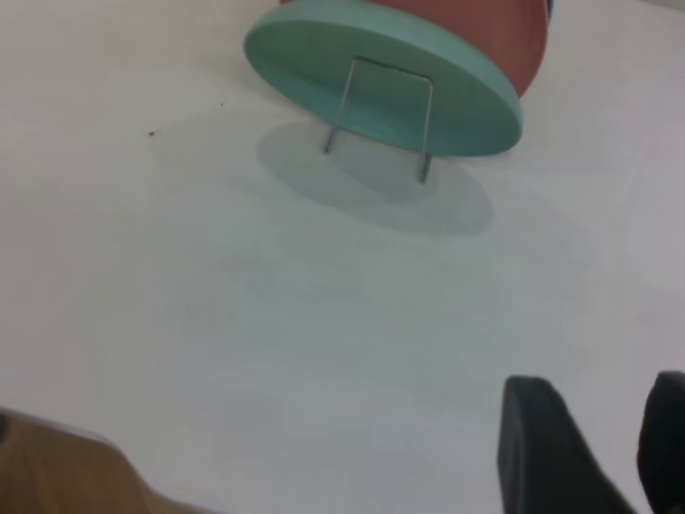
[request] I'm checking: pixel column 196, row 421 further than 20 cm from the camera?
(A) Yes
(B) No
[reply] (A) Yes
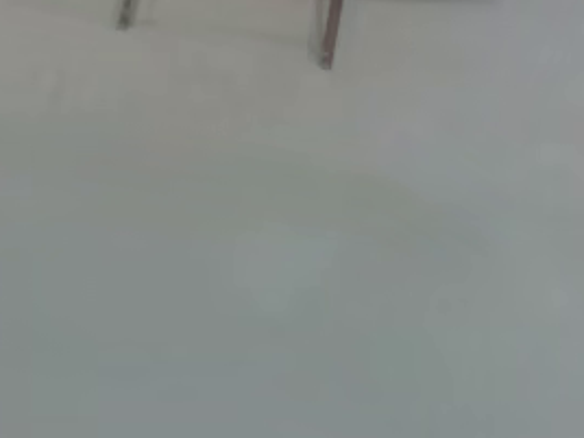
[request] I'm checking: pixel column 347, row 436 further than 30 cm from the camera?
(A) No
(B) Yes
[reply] (B) Yes
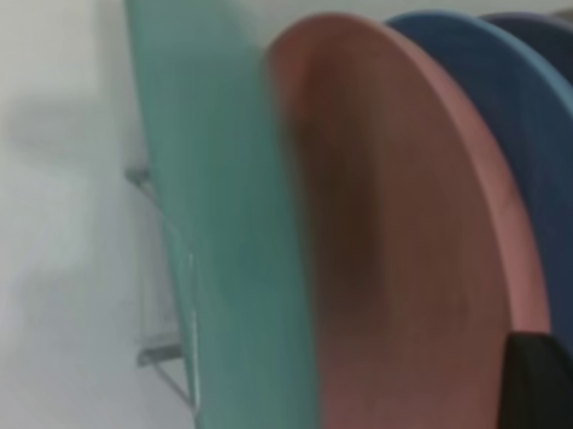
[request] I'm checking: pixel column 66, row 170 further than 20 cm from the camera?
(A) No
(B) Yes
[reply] (B) Yes
